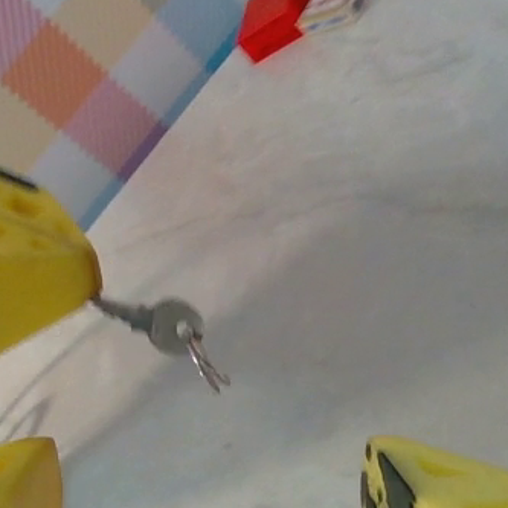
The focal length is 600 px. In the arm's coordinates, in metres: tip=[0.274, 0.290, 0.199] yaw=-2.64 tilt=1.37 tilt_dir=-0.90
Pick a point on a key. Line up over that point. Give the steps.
Key: at (170, 325)
Going straight down, the gripper lands: below the image
Offset right in the image ≈ -0.032 m
Offset up in the image ≈ 0.061 m
Image right, in the arm's axes = (cos(yaw), sin(yaw)) = (cos(-2.64), sin(-2.64)) = (-0.877, -0.481)
Image up, in the arm's axes = (-sin(yaw), cos(yaw)) = (0.481, -0.877)
Move = offset right × image right + offset up × image up = -0.032 × (-0.877, -0.481) + 0.061 × (0.481, -0.877) = (0.057, -0.038) m
New position = tip + move = (0.274, 0.290) + (0.057, -0.038) = (0.331, 0.252) m
Length of the move = √(0.057² + (-0.038)²) = 0.069 m
Already lined up (within 0.02 m)? 0.069 ≥ 0.02, so no
